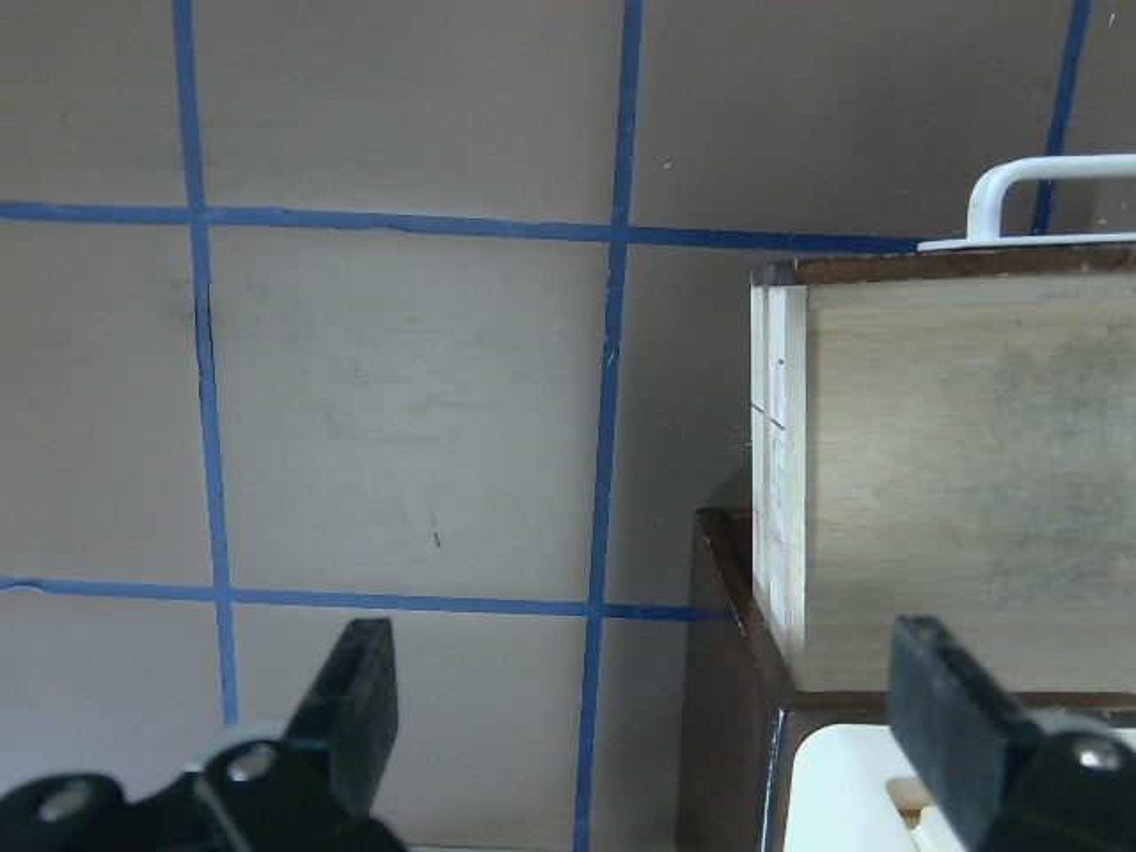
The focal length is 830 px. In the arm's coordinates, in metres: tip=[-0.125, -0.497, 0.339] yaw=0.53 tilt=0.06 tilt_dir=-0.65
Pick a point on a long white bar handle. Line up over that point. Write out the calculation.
Long white bar handle: at (984, 212)
Going straight down, the gripper lands at: (601, 341)
Error right in the image ≈ 0.147 m
Error up in the image ≈ 0.073 m
Image right, in the arm's axes = (cos(yaw), sin(yaw)) = (cos(0.53), sin(0.53)) = (0.863, 0.506)
Image up, in the arm's axes = (-sin(yaw), cos(yaw)) = (-0.506, 0.863)
Move = error right × image right + error up × image up = 0.147 × (0.863, 0.506) + 0.073 × (-0.506, 0.863) = (0.090, 0.137) m
Goal = tip + move = (-0.125, -0.497) + (0.090, 0.137) = (-0.035, -0.360) m
Distance to move = √(0.090² + 0.137²) = 0.164 m
Lined up before moving (within 0.02 m)? 0.164 ≥ 0.02, so no
